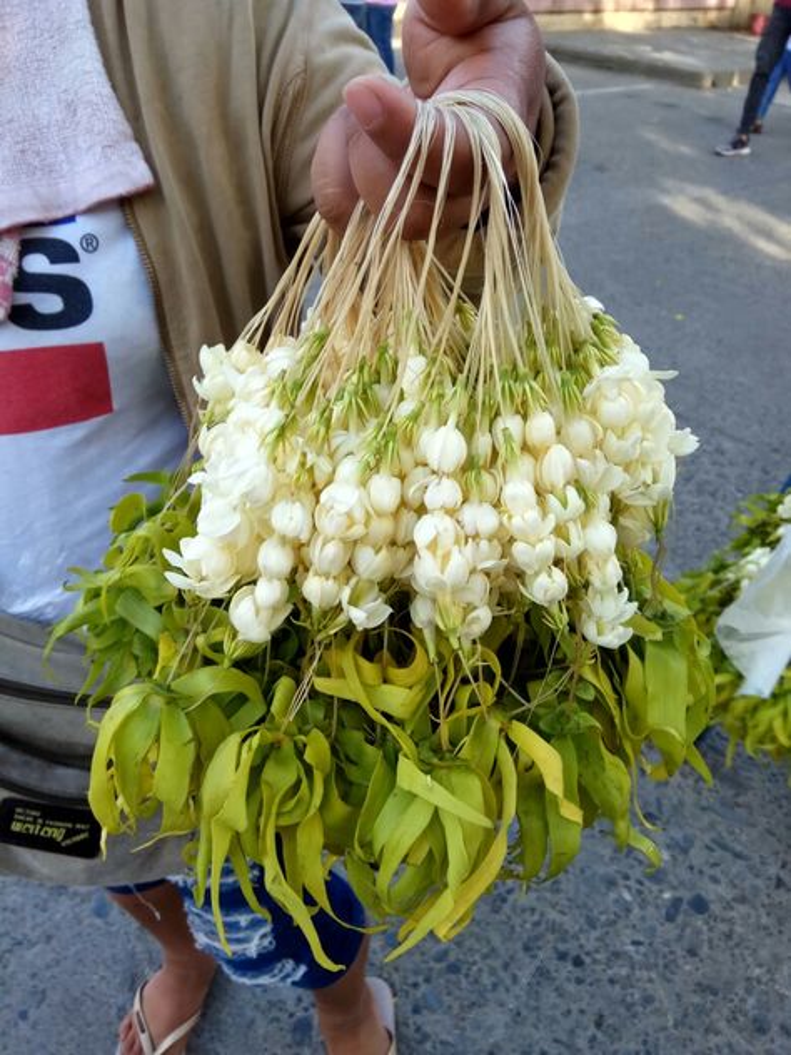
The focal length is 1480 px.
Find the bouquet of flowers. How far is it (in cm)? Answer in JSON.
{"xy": [406, 575], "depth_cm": 70.0}
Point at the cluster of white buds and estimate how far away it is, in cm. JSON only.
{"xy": [423, 498], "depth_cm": 68.9}
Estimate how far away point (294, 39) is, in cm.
80.5
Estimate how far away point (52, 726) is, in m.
0.856
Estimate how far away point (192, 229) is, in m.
0.817
